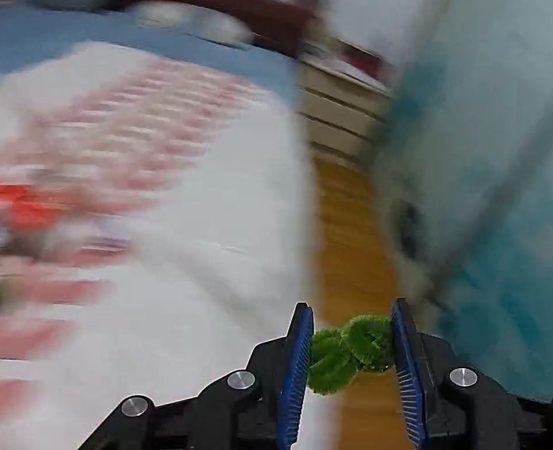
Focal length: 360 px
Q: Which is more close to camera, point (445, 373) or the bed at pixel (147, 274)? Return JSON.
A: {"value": "point (445, 373)"}
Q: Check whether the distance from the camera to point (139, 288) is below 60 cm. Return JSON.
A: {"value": true}
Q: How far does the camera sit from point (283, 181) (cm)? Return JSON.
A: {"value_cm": 63}
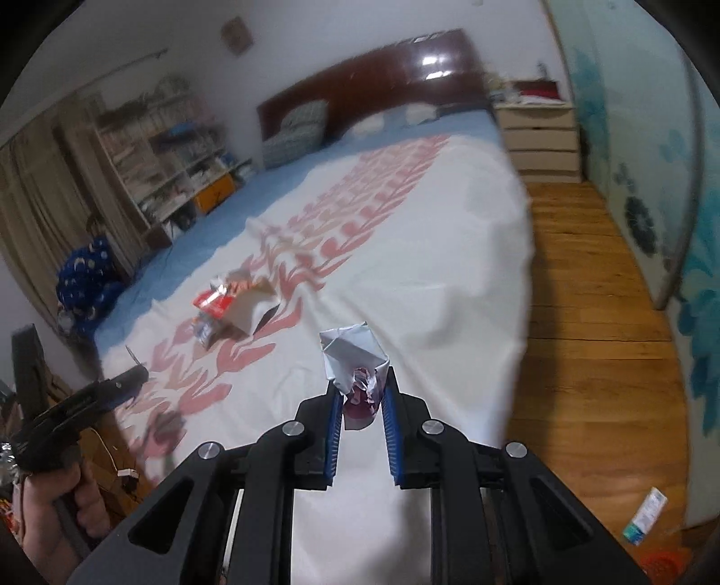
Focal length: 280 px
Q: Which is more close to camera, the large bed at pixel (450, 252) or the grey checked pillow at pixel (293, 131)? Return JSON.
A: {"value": "large bed"}
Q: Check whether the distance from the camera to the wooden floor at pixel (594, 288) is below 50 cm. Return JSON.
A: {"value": false}
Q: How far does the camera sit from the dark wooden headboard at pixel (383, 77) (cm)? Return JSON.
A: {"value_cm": 138}
